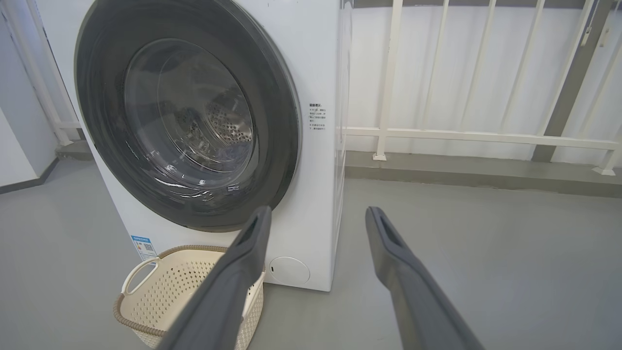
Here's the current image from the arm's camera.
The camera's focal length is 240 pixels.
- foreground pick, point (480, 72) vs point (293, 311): point (293, 311)
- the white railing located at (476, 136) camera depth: 42.8 inches
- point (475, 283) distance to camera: 24.2 inches
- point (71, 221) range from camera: 36.1 inches
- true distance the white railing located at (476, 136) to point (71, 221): 70.8 inches
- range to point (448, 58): 39.8 inches
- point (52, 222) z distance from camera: 36.0 inches
